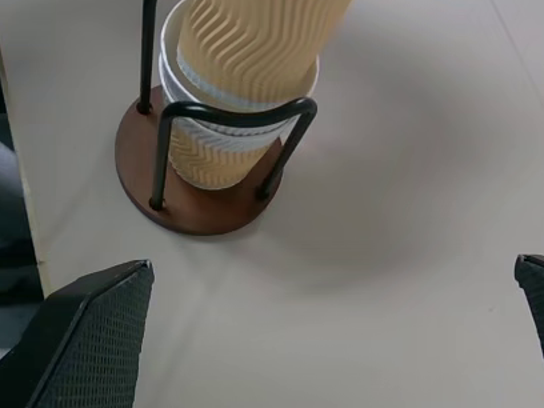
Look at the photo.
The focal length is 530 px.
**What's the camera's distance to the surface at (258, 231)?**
33.1cm

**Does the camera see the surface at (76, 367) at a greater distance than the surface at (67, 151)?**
nope

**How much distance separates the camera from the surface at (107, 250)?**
30.5cm

